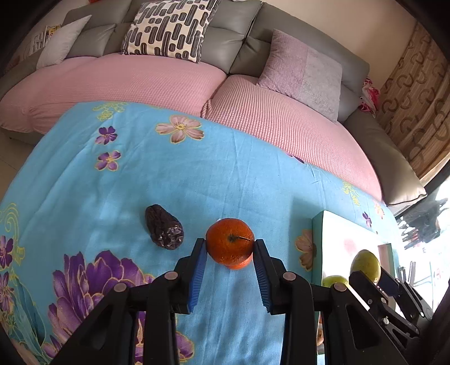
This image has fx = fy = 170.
farther item, the dark wrinkled fruit at (164,227) vs the orange at (230,238) = dark wrinkled fruit
the orange at (230,238) span across (centimetres) = 3.2
distance camera to the green fruit at (327,282) (centimetres) = 19.3
